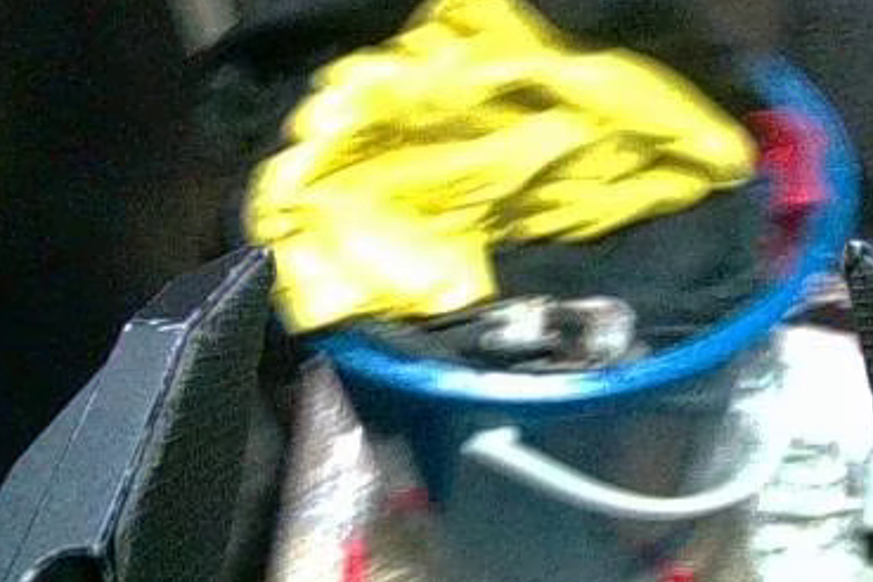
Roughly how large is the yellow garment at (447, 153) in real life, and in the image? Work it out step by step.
Physical size: about 20.7 cm
Edge pixels: (256, 242), (651, 59)
Size in the image = sqrt((651 - 256)^2 + (242 - 59)^2) = 435 px
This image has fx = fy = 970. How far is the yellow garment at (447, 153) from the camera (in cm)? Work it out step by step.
Depth = focal length * physical size / size in the image = 970 * 20.7 / 435 = 46.2 cm
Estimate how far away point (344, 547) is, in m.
0.650
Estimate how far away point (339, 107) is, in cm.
46.5
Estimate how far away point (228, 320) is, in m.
0.098
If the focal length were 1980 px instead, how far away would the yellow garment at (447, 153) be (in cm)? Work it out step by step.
Depth = focal length * physical size / size in the image = 1980 * 20.7 / 435 = 94.2 cm
